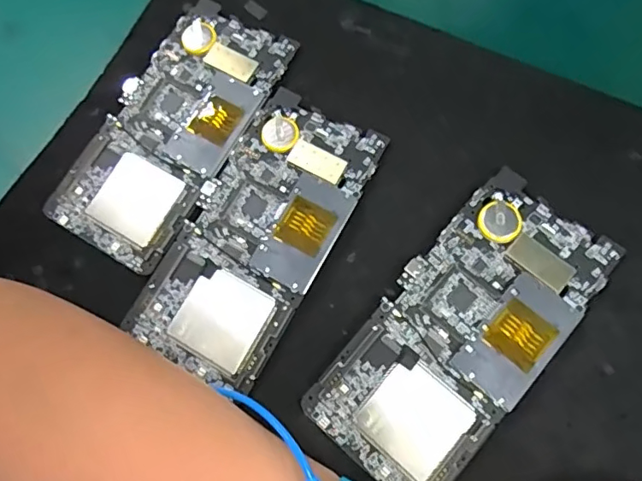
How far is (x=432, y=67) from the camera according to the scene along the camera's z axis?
28.9 cm

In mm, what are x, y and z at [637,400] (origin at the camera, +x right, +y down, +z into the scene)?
(143, 72, 250)

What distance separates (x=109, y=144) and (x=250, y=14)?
114 mm

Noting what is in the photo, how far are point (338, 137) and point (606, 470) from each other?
0.20 m

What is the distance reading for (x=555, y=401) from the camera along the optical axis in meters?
0.25

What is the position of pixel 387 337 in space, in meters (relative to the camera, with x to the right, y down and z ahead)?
(0.031, 0.046, 0.255)

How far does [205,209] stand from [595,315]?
0.20 meters

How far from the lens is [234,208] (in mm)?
274

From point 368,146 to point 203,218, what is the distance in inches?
3.77

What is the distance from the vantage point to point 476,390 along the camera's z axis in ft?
0.82

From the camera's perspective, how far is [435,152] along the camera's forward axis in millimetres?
277

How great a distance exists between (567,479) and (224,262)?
0.18 metres

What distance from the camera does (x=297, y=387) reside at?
25.7 centimetres

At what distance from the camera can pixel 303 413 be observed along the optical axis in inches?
10.00

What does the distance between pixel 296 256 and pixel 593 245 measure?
144mm

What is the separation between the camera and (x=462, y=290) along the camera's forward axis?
25.9cm

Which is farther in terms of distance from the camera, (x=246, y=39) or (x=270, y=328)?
(x=246, y=39)

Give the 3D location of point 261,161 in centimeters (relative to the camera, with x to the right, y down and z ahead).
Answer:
(-3.3, -4.3, 28.1)

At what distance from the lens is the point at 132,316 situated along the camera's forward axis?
0.26 metres

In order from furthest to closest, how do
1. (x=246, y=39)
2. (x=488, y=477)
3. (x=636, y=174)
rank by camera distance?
(x=246, y=39) → (x=636, y=174) → (x=488, y=477)

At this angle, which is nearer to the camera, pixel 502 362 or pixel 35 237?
pixel 502 362

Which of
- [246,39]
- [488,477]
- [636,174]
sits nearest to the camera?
[488,477]
